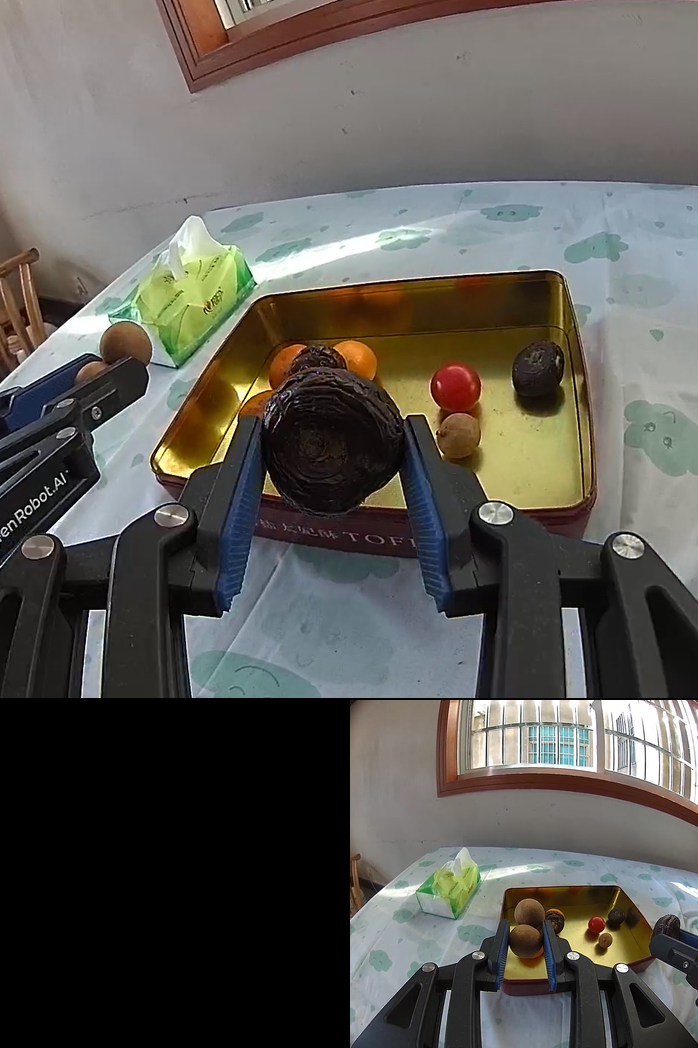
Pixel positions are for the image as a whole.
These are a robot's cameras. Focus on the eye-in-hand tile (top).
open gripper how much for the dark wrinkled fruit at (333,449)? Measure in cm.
around 3.7 centimetres
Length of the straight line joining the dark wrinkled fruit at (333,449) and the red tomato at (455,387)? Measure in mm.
around 166 millimetres
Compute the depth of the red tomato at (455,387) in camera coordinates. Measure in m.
around 0.260 metres
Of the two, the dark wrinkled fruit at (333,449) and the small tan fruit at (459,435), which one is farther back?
the small tan fruit
